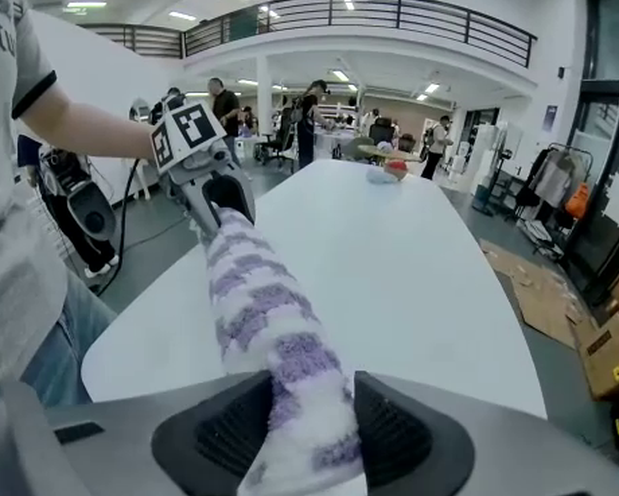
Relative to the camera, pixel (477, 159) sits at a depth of 3.64 metres.
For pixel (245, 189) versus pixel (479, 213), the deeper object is pixel (479, 213).
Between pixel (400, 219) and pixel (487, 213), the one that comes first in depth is pixel (400, 219).
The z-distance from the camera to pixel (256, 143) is 4.35 metres.
